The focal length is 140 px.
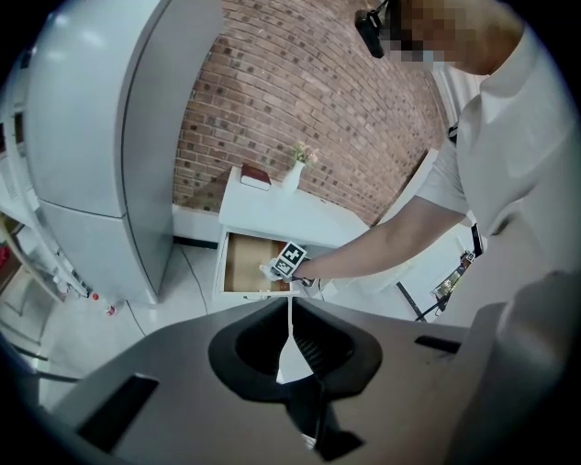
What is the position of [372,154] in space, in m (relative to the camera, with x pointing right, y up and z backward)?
(0.792, 0.755, -1.121)

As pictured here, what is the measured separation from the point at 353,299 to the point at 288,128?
1.956 meters

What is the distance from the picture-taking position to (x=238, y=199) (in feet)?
1.850

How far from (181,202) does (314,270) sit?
44.80 inches

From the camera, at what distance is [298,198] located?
970 millimetres

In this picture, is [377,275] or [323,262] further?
[377,275]

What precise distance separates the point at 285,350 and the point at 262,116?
165.6 centimetres

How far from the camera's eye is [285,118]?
2.522 ft

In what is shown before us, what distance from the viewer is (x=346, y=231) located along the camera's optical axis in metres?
0.946

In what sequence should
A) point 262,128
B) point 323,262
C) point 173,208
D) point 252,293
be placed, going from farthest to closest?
point 173,208, point 262,128, point 252,293, point 323,262

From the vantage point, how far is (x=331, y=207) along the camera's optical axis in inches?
48.79

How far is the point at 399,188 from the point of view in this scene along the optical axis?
155.0cm

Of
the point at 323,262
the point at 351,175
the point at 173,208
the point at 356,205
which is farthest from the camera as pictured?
the point at 356,205

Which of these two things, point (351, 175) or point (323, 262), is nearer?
point (323, 262)

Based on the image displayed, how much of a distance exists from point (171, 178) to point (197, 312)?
0.921 meters

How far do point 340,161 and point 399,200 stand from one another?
1125 millimetres

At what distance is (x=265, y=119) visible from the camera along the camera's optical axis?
2.434ft

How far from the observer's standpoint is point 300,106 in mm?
733

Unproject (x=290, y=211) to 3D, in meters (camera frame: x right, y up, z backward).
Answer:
(0.000, 0.110, -0.730)

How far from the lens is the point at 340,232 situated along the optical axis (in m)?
0.866

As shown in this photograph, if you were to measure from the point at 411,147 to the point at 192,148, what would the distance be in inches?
85.28

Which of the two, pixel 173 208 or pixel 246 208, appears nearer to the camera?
pixel 246 208

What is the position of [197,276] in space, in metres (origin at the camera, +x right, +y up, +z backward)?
(-0.767, -0.363, -1.000)
